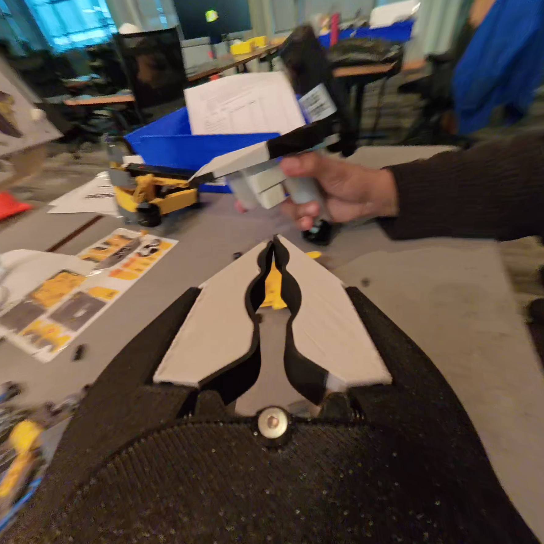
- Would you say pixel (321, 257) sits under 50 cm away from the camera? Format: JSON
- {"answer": true}
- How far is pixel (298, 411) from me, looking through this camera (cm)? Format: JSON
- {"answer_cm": 18.5}
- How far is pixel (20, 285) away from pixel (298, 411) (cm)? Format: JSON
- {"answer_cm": 38.9}
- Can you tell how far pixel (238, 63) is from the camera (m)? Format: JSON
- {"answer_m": 2.721}
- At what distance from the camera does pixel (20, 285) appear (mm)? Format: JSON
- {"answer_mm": 332}
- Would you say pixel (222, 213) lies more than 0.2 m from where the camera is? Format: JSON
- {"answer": true}
